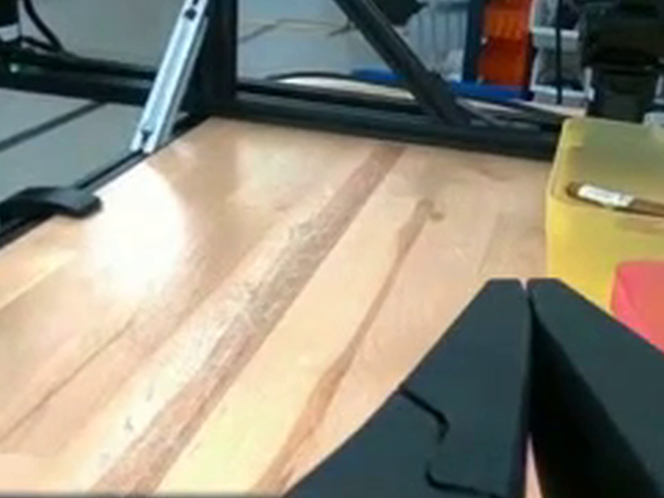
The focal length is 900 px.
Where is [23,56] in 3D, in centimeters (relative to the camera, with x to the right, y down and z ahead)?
(-28.8, -18.4, 86.5)

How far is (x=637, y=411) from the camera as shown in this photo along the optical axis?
0.070 m

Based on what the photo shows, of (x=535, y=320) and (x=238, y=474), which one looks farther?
(x=238, y=474)

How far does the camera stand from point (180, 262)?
54.5 cm

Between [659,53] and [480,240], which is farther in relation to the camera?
[659,53]

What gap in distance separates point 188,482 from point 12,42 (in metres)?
0.621

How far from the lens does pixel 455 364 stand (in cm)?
8.1

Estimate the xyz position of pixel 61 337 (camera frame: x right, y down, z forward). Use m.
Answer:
(-0.132, 0.042, 0.466)

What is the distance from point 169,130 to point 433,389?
685mm

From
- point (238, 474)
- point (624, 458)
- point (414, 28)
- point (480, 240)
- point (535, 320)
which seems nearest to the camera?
point (624, 458)

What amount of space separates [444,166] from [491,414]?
64.9cm

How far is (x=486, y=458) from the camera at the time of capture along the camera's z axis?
0.209 feet

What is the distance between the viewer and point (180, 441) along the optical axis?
0.393 m

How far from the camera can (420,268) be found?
1.790 ft

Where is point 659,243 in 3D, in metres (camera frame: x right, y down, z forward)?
(0.174, -0.003, 0.459)

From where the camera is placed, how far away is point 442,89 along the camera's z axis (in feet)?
2.436

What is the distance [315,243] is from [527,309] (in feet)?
1.577

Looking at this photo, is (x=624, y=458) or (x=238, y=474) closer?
(x=624, y=458)

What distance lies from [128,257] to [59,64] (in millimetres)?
388

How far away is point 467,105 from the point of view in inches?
30.18

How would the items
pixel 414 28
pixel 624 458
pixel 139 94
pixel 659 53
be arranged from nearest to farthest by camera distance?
pixel 624 458 → pixel 659 53 → pixel 139 94 → pixel 414 28

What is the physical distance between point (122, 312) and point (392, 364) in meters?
0.147

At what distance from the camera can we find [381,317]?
489 millimetres
